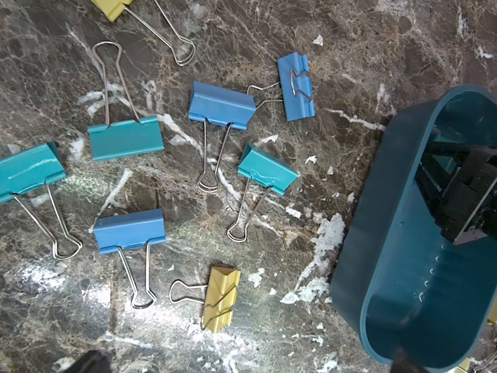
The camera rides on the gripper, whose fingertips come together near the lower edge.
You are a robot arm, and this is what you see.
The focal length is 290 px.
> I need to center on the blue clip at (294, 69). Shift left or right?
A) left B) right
B) right
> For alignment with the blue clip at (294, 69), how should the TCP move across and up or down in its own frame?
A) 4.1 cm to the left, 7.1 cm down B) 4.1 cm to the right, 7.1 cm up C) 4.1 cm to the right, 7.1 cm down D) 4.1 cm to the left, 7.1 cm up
B) 4.1 cm to the right, 7.1 cm up
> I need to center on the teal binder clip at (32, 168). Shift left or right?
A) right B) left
B) left
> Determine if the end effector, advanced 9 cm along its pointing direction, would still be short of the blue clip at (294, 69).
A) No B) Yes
B) Yes
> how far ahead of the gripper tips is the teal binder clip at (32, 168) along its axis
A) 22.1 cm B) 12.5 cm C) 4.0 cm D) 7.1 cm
B) 12.5 cm
